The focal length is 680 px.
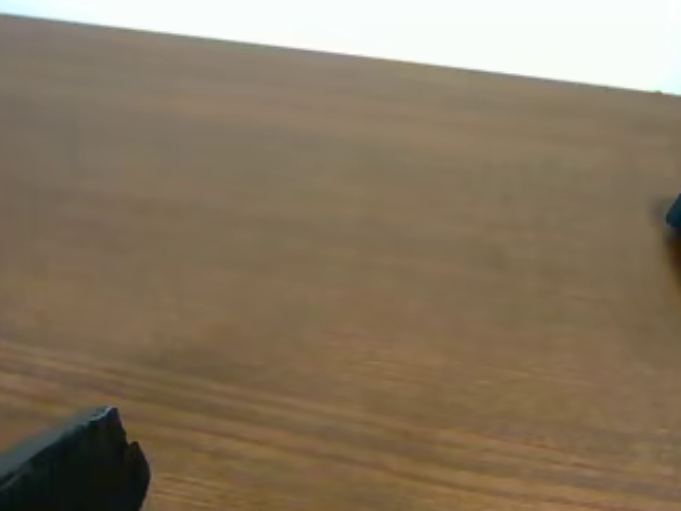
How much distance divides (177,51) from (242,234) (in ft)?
0.92

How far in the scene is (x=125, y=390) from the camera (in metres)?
0.32

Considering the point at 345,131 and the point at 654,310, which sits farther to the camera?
the point at 345,131

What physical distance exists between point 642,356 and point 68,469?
29.9 cm

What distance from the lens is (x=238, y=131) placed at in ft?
1.68

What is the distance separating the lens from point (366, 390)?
0.32 meters

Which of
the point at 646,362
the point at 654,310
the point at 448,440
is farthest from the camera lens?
the point at 654,310

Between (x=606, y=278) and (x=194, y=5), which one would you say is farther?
(x=194, y=5)

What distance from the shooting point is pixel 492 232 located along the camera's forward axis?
1.334 feet

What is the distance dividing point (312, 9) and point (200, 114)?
0.15 meters

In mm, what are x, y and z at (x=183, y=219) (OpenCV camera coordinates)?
(-90, -21, 427)

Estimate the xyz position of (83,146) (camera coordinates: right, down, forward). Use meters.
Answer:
(-0.171, -0.074, 0.498)

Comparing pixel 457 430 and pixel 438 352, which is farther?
pixel 438 352

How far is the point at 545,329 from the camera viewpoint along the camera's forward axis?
34.1 centimetres

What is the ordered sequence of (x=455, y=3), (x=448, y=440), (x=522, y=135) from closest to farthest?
(x=448, y=440)
(x=522, y=135)
(x=455, y=3)

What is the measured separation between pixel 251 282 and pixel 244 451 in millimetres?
109

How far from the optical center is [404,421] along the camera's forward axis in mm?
299

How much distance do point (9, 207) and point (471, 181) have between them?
0.28 meters

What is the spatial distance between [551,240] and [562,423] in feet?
0.46

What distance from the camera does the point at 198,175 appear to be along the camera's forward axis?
1.529 ft

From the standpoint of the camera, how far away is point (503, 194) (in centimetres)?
44.0

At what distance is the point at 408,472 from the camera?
279 millimetres

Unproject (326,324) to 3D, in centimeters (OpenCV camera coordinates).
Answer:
(-0.5, 3.5, 35.1)
